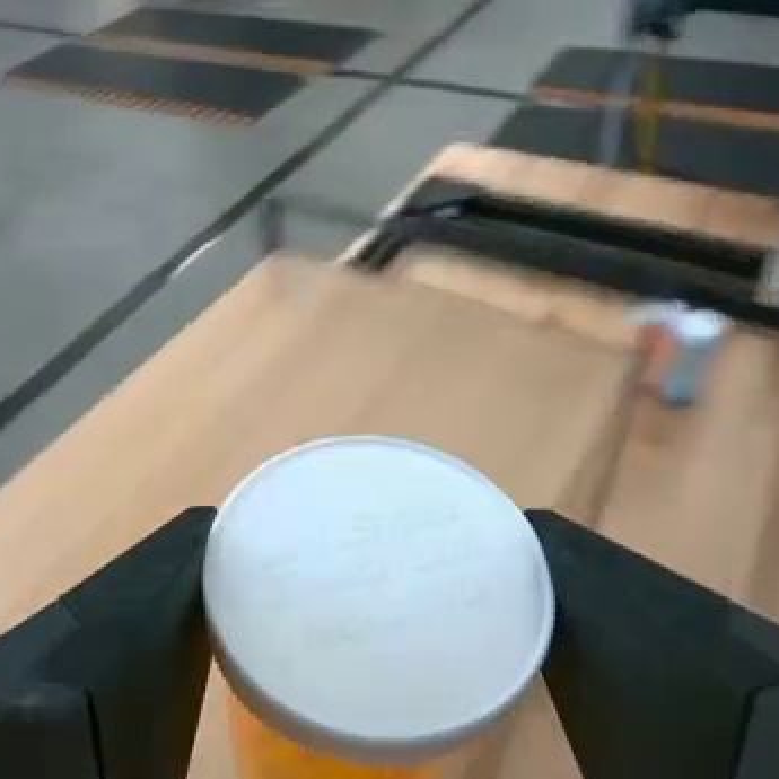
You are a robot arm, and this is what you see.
I want to know how far the white cap @ (375, 567) is from the camera. (in inches) Tell me briefly.
Somewhere near 3.7 inches.
I'd like to know the width of the white cap @ (375, 567). (in inches) Tell me briefly.
Approximately 1.7 inches.
